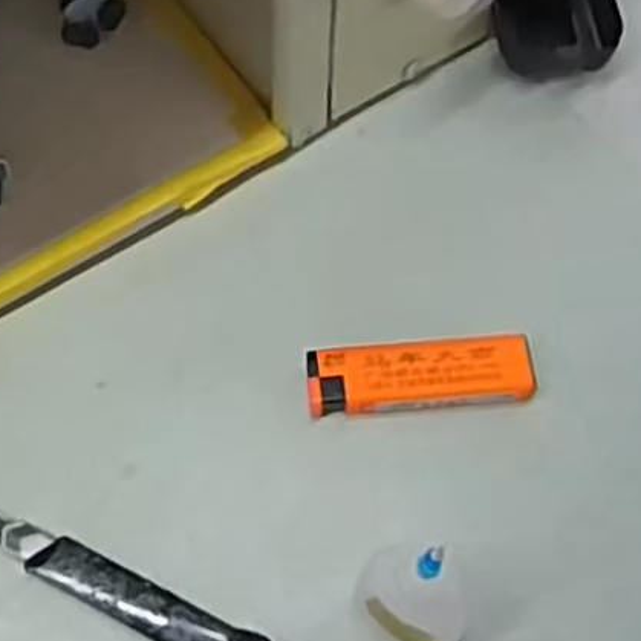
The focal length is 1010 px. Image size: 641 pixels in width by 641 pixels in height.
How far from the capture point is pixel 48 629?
1.108ft

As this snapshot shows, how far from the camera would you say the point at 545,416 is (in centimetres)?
37.4

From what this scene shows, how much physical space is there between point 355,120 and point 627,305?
0.13 metres

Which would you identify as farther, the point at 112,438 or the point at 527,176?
the point at 527,176

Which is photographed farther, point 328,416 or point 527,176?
point 527,176

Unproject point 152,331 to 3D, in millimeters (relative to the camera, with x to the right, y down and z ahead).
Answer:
(-63, 3, 382)

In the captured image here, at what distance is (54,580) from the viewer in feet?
1.11

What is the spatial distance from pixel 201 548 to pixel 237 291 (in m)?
0.09

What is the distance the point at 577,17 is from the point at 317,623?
273mm

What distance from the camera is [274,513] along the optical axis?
1.167 ft

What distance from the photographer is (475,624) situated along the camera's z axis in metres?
0.35

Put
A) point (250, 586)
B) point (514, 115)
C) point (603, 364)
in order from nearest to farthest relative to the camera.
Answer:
point (250, 586), point (603, 364), point (514, 115)

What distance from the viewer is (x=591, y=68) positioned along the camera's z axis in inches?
16.89

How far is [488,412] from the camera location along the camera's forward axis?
1.216ft

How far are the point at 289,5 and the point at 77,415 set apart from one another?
0.539ft

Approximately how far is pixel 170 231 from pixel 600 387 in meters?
0.17

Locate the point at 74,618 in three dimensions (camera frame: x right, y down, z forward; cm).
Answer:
(-7.9, 9.4, 33.9)

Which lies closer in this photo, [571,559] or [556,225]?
[571,559]

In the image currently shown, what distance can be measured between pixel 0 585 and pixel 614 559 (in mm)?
205

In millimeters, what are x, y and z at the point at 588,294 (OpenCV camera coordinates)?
(102, -11, 391)

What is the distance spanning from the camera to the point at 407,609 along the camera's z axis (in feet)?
1.07

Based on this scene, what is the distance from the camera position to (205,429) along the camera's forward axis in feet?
1.21

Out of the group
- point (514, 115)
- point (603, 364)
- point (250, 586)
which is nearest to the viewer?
point (250, 586)
